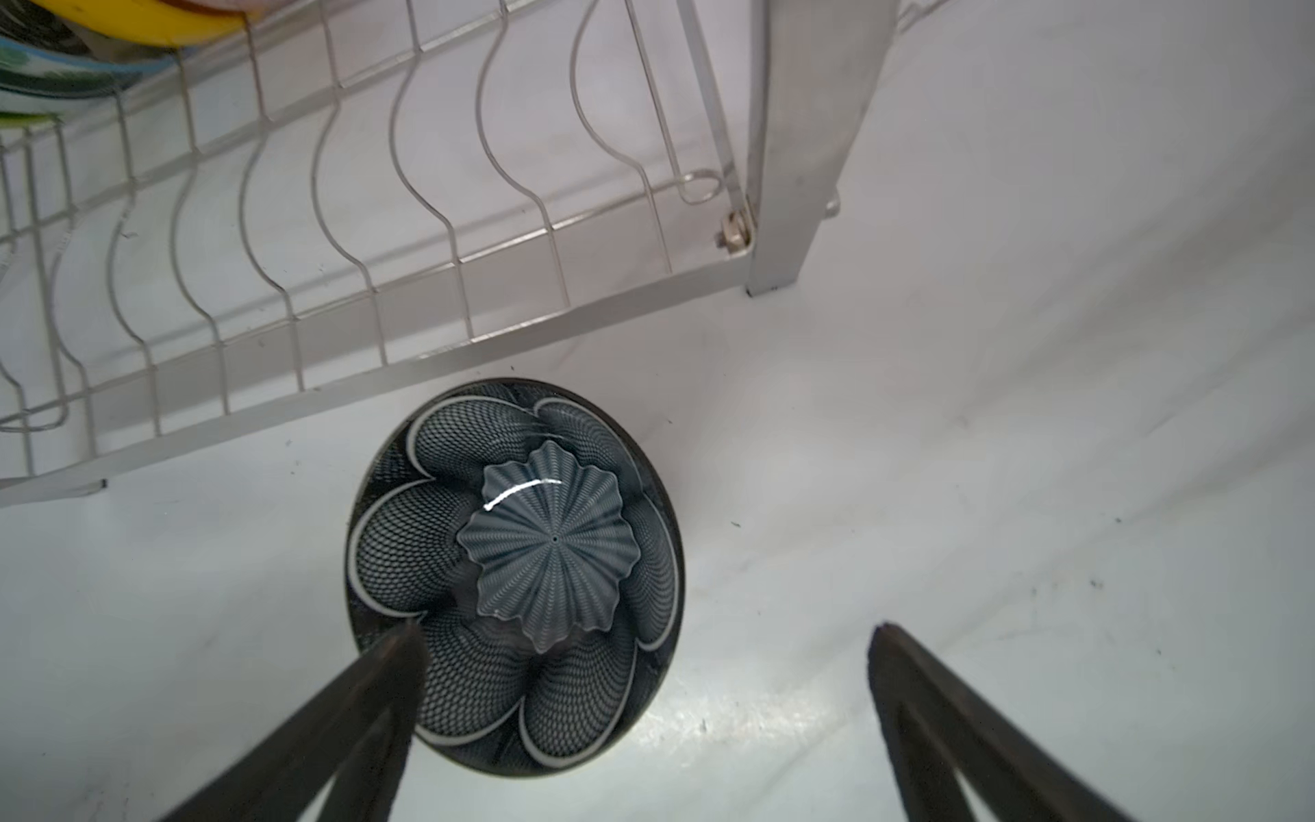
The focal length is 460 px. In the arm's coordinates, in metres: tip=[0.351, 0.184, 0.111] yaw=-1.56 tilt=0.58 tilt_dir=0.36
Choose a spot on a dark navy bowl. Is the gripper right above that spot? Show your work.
Dark navy bowl: at (511, 570)
Spot straight below the gripper: (668, 579)
Offset right in the image ~ -0.073 m
Offset up in the image ~ -0.012 m
Image right, in the arm's axes = (cos(yaw), sin(yaw)) = (cos(-1.56), sin(-1.56)) = (0.011, -1.000)
Image up, in the arm's axes = (-sin(yaw), cos(yaw)) = (1.000, 0.011)
Move = offset right * image right + offset up * image up = -0.073 * (0.011, -1.000) + (-0.012) * (1.000, 0.011) = (-0.013, 0.073) m
New position = tip + move = (0.351, 0.184) + (-0.013, 0.073) = (0.338, 0.257) m
Length of the move = sqrt((-0.013)**2 + 0.073**2) = 0.074 m
Lined up (within 0.02 m)? 0.074 >= 0.02, so no
